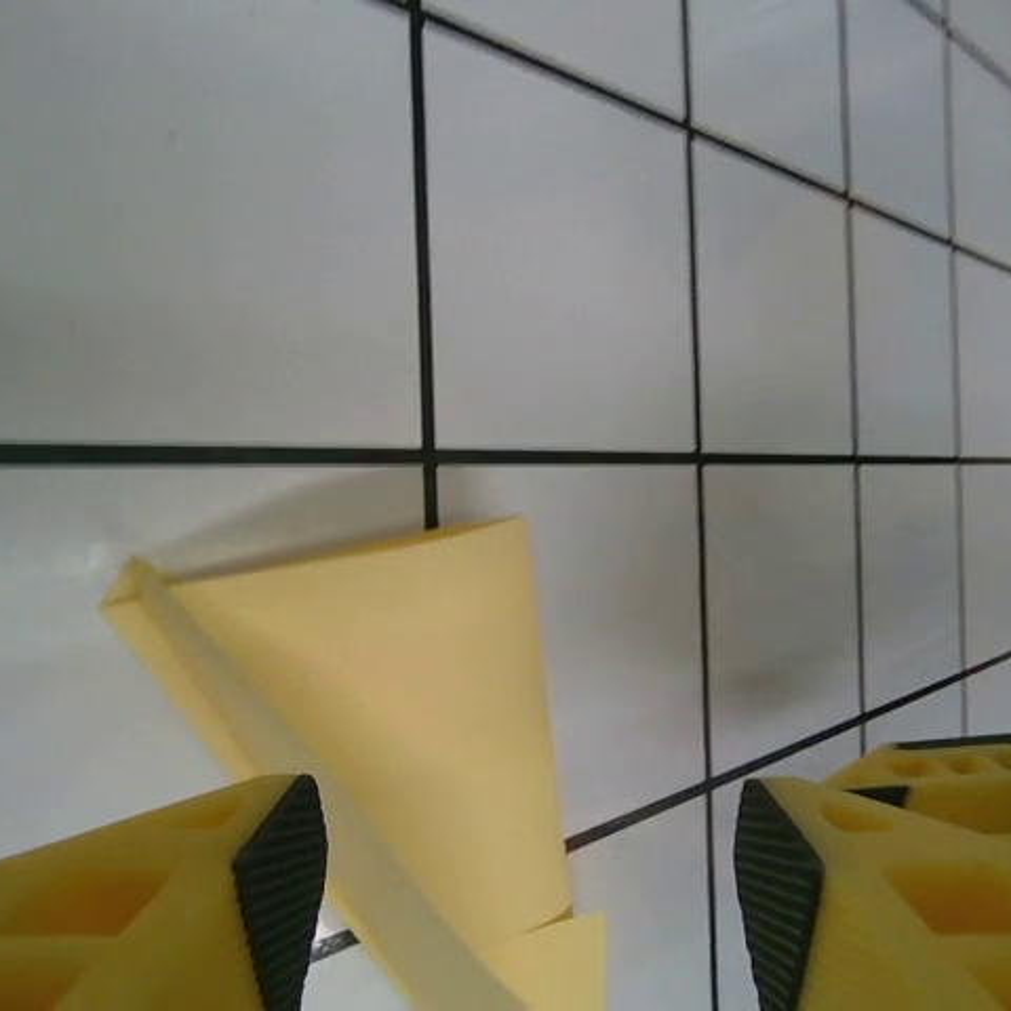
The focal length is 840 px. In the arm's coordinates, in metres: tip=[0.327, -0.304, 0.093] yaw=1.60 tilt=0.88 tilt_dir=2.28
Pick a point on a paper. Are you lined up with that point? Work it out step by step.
Paper: pixel (375, 668)
Where the gripper would land if lowered vertically: (222, 709)
Offset right in the picture ≈ 0.033 m
Offset up in the picture ≈ 0.004 m
Picture right, in the arm's axes = (cos(yaw), sin(yaw)) = (cos(1.60), sin(1.60)) = (-0.029, 1.000)
Picture up, in the arm's axes = (-sin(yaw), cos(yaw)) = (-1.000, -0.029)
Move = offset right × picture right + offset up × picture up = 0.033 × (-0.029, 1.000) + 0.004 × (-1.000, -0.029) = (-0.005, 0.033) m
Goal = tip + move = (0.327, -0.304) + (-0.005, 0.033) = (0.322, -0.271) m
Length of the move = √((-0.005)² + 0.033²) = 0.033 m
Lined up (within 0.02 m)? 0.033 ≥ 0.02, so no
